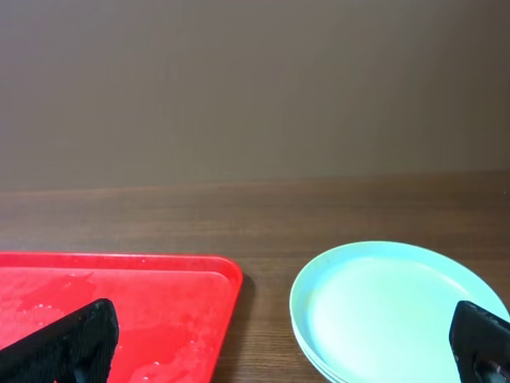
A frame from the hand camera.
Input: Tool tip moves 32 cm along its heading. Still short of the tray at column 12, row 291 afterwards? Reply YES or NO.
Output: NO
Input: Operator question: is the tray at column 12, row 291 to the gripper's left in this view? Reply YES or NO.
Output: YES
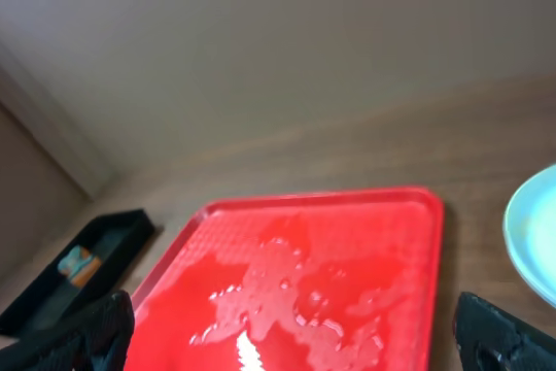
Input: Tool tip moves 10 cm along its heading. Still short of the wet tray at column 288, row 287 afterwards? Reply YES or NO.
Output: YES
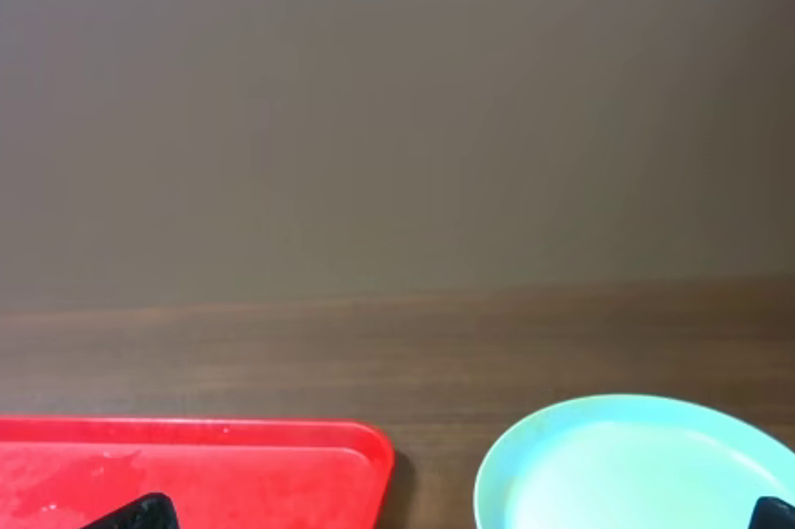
Input: Tool tip moves 33 cm along its heading. Still short of the tray at column 0, row 480 afterwards? Reply YES or NO.
Output: NO
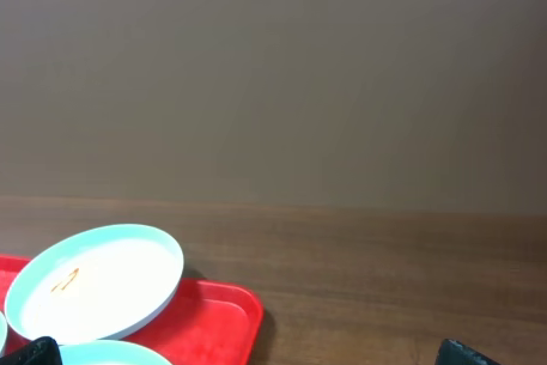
Input: Tool tip moves 40 cm along its heading. Still short of the tray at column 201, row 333 afterwards? Reply YES or NO.
Output: NO
